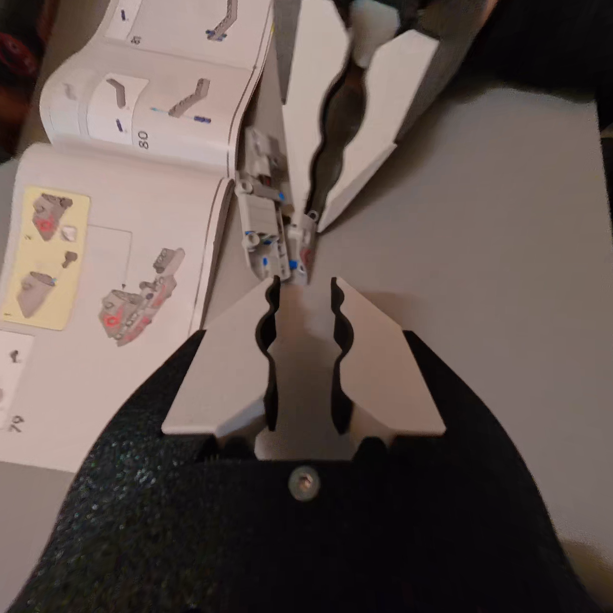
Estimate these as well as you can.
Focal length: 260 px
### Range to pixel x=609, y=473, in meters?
about 0.163 meters

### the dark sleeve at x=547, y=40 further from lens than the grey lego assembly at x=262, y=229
yes

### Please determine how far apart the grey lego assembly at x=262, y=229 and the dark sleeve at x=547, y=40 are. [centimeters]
about 24.3 centimeters

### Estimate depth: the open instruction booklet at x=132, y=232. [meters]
about 0.163 meters

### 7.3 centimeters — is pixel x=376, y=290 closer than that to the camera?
no

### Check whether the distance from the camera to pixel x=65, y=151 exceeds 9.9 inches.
no

